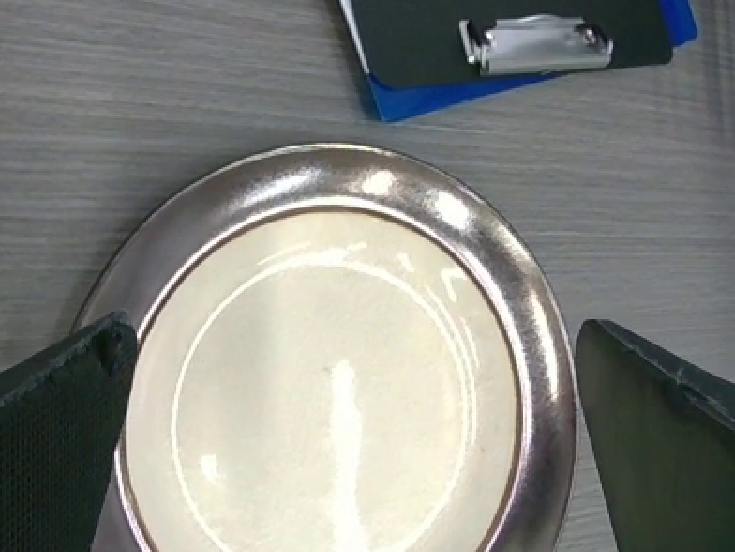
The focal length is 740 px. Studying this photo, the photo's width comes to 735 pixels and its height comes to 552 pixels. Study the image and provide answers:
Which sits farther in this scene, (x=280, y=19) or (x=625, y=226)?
(x=625, y=226)

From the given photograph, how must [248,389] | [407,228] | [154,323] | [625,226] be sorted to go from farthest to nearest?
[625,226], [407,228], [248,389], [154,323]

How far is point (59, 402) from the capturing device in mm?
113

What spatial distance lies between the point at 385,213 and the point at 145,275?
103mm

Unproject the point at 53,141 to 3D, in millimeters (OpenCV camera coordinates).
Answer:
(-121, -52, 283)

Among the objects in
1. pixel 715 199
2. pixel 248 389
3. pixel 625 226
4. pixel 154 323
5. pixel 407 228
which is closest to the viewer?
pixel 154 323

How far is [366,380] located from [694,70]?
292 millimetres

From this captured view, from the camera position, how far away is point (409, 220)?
1.050ft

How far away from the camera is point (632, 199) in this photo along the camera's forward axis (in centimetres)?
40.9

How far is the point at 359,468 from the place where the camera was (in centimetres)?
31.6

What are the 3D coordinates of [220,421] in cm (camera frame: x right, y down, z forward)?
(-5.8, 5.7, 29.3)

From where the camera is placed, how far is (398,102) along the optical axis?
338 mm

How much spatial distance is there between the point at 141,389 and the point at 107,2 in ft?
0.51

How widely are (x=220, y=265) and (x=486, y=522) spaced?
0.16 m

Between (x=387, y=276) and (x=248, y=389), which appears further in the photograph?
(x=387, y=276)

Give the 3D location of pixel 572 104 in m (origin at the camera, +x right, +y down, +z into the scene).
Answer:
(0.113, -0.094, 0.398)

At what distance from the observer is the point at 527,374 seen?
340mm

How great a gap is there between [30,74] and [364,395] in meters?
0.19

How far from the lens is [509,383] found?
340 millimetres

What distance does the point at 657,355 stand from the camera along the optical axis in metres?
0.12

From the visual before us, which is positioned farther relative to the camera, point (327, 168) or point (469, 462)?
point (469, 462)

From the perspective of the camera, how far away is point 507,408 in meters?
0.34

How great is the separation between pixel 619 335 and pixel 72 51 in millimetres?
247
